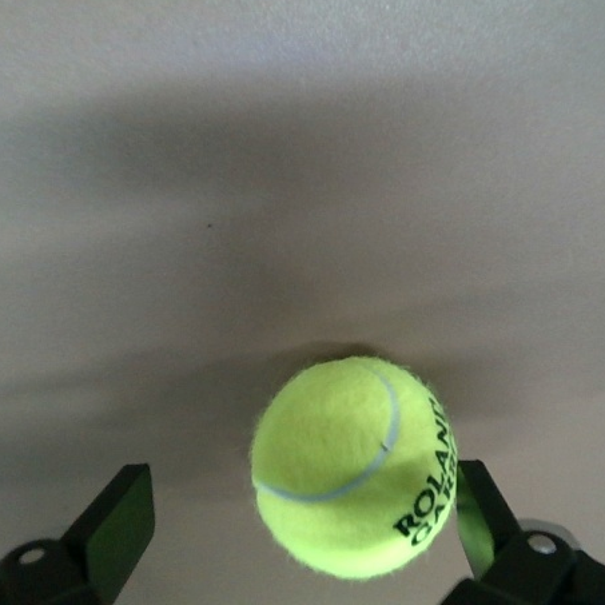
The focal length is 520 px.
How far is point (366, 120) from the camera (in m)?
0.160
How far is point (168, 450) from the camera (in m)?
0.215
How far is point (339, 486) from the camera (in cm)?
14.7
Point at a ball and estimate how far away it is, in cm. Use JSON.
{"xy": [355, 454], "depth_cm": 15.0}
